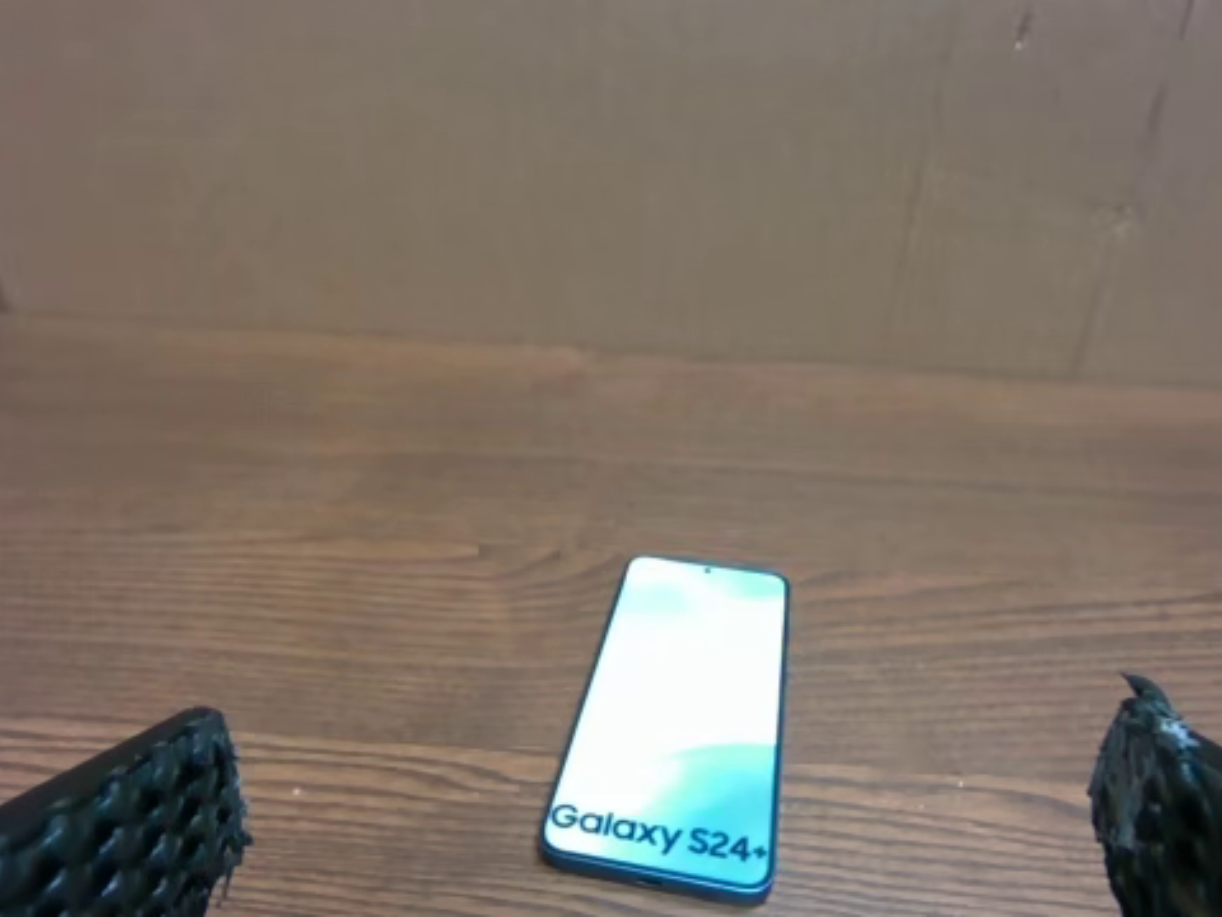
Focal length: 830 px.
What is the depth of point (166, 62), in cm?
53.0
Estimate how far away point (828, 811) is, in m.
0.283
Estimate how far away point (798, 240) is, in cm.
57.5
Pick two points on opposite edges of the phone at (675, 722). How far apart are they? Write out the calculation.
Physical size ~ 7.4 cm
Edges: (580, 704), (780, 742)
Size in pixels = sqrt((780 - 580)**2 + (742 - 704)**2) = 204 px
